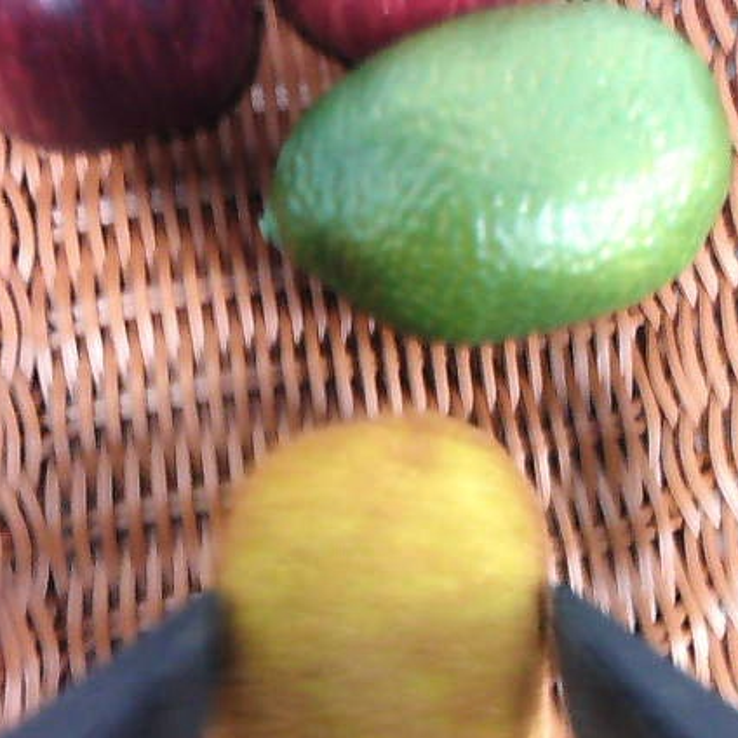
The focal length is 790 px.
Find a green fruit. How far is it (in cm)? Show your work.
Position in the image: (505, 166)
Edge pixels: (270, 241), (724, 111)
Apparent size = √((724 - 270)² + (241 - 111)²) = 472 px
Real size ≈ 8.3 cm
Depth = focal length × real size / apparent size = 790 × 8.3 / 472 = 13.9 cm
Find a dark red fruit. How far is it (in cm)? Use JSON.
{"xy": [80, 60], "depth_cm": 13.3}
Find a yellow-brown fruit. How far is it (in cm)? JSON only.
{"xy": [383, 610], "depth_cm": 11.6}
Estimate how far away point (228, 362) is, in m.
0.171
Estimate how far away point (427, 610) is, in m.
0.116
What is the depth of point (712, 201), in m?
0.136
